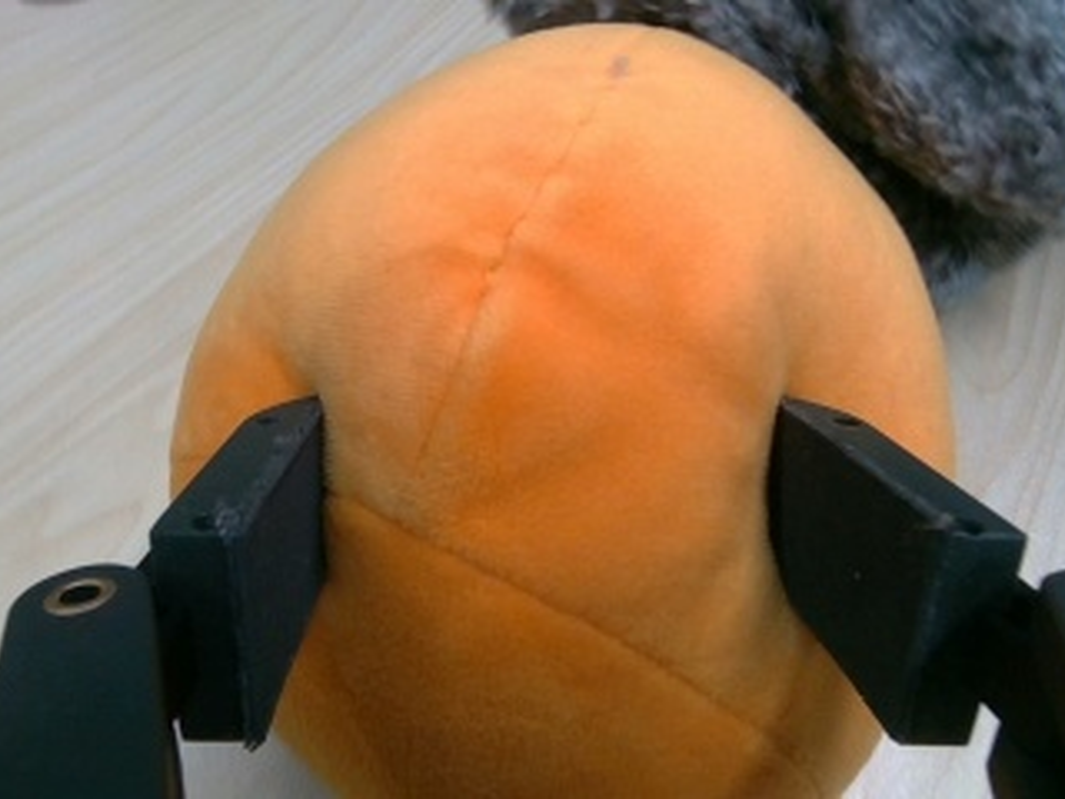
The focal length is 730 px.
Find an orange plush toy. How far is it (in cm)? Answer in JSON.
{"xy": [584, 258], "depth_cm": 8.1}
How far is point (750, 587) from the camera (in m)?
0.083
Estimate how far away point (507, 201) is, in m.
0.084
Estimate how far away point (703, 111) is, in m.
0.089
